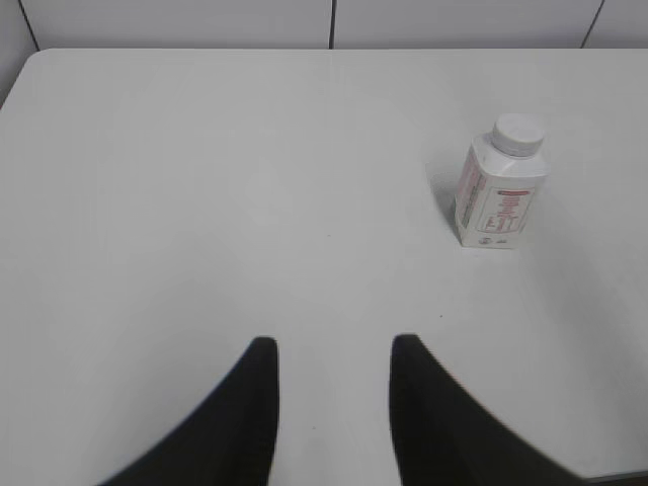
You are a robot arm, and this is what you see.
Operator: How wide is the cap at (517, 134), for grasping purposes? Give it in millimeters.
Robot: Maybe 34 millimeters.
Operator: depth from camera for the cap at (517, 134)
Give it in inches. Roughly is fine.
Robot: Estimated at 14 inches.
